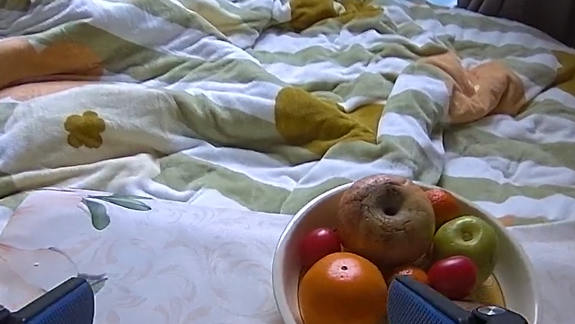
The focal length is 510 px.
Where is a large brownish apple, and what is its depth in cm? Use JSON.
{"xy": [384, 220], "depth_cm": 33.9}
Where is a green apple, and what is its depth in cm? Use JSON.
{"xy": [465, 241], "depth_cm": 33.8}
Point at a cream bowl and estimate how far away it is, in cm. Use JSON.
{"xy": [522, 272], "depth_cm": 33.9}
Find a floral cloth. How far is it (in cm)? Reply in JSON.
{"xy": [187, 292], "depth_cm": 36.5}
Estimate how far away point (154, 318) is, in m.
0.346
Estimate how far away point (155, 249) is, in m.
0.394
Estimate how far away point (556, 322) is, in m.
0.336
